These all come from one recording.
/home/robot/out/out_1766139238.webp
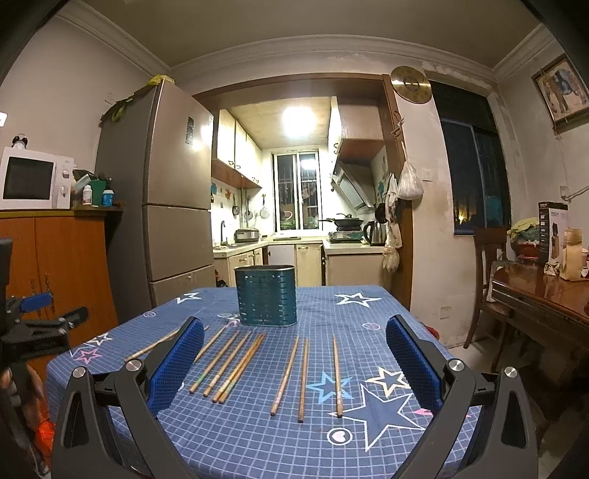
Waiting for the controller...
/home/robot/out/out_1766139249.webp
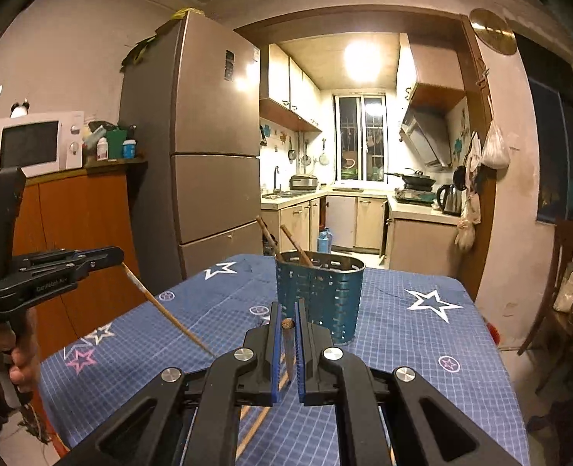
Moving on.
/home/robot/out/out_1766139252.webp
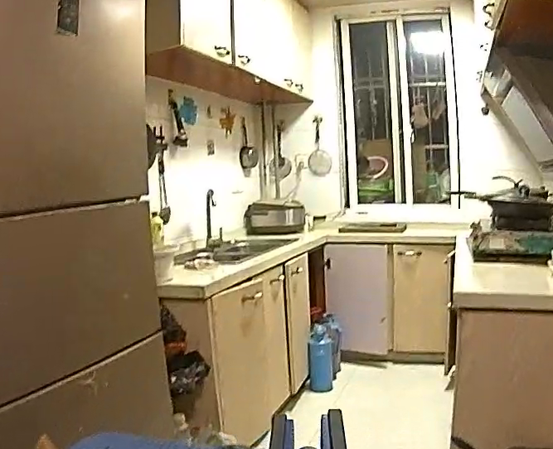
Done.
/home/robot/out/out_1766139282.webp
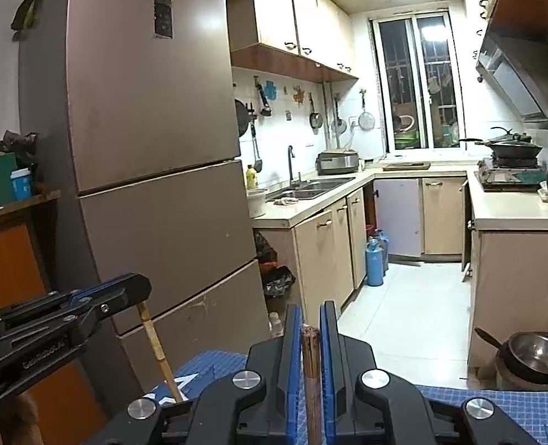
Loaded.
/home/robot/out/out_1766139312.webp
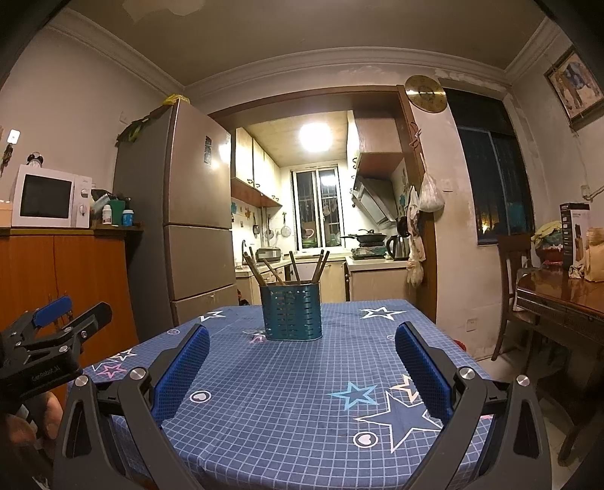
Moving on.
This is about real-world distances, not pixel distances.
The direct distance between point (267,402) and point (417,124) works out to 176.8 cm.
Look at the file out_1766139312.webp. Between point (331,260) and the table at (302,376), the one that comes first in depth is the table at (302,376).
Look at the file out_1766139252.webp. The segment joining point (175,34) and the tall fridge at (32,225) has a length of 116.5 cm.
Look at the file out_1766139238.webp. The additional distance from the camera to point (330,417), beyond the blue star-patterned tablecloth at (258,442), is 3.9 cm.
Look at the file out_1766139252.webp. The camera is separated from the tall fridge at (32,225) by 91.7 cm.
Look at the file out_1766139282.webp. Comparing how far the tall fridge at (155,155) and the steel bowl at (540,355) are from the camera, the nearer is the tall fridge.
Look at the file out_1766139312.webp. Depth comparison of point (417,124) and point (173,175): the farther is point (417,124).
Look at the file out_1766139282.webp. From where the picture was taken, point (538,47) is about 121.6 cm away.
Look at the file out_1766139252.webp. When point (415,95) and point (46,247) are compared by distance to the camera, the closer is point (46,247).
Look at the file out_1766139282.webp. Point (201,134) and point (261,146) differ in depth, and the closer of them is point (201,134).
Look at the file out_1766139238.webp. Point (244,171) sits 266.3 cm from the camera.
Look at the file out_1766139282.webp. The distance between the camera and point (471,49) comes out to 237.4 cm.
